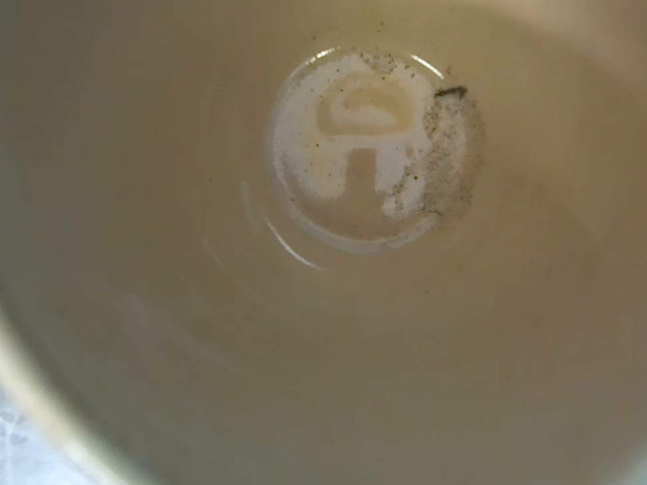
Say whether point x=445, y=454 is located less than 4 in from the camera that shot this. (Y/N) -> Y
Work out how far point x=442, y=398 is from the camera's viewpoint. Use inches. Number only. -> 2.5
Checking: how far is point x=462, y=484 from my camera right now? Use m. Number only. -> 0.051
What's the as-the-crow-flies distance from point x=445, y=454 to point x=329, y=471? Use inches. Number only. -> 0.5
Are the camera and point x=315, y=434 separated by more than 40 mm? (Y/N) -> Y
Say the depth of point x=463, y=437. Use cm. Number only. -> 5.7
